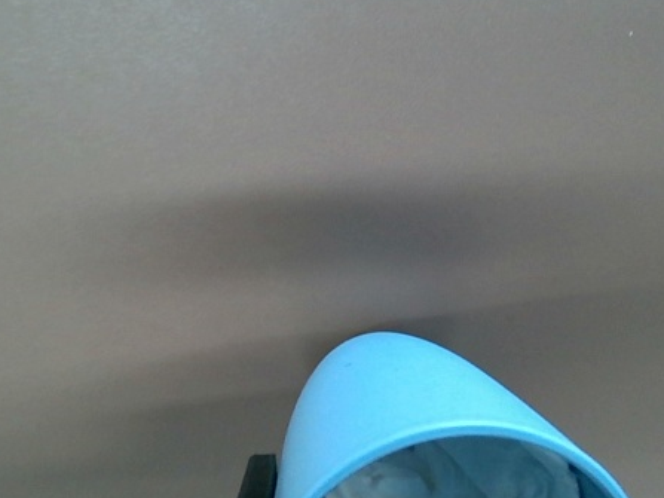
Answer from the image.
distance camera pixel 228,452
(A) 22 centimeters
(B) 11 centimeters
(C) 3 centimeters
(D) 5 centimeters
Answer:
A
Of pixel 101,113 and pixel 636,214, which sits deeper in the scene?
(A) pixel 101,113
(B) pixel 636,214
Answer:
B
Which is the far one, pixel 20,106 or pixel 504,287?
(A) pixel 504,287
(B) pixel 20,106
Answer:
A
